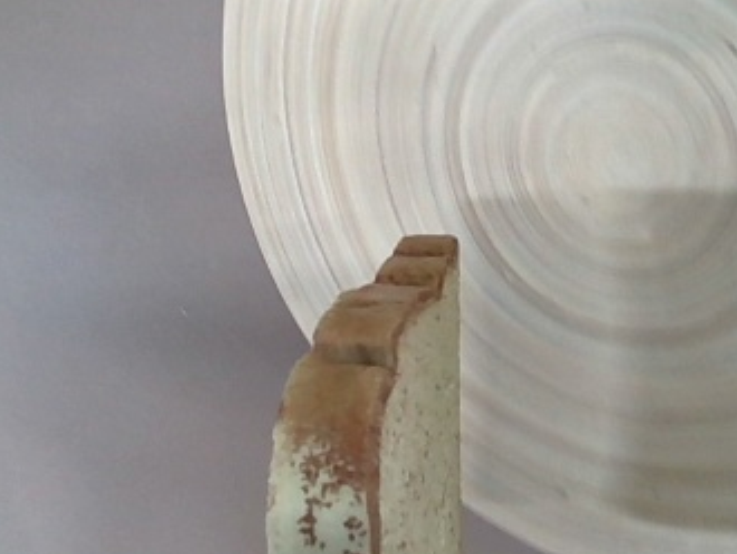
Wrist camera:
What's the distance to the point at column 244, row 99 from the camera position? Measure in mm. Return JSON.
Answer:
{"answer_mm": 336}
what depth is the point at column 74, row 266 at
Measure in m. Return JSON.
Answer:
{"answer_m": 0.574}
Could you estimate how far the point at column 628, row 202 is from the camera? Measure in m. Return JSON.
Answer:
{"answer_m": 0.294}
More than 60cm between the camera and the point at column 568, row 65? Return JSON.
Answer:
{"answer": false}
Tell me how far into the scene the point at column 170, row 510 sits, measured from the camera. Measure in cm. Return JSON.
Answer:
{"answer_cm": 62.7}
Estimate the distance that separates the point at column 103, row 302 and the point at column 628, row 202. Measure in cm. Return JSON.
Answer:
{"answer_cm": 38.2}
